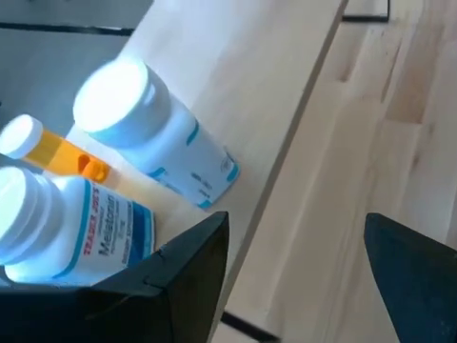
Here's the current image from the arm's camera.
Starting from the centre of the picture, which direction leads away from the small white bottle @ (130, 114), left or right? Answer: right
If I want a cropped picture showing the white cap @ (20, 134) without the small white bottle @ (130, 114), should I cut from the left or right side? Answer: right
